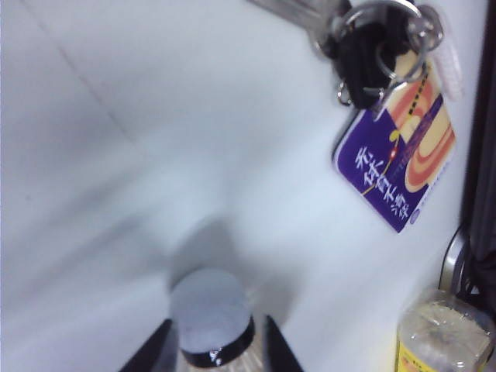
Depth aside, aligning with the yellow label located at x=408, y=359 needs a move of 5.2 inches to the right and 7.1 inches down.
In this image, the depth of the yellow label located at x=408, y=359 is roughly 11.2 inches.
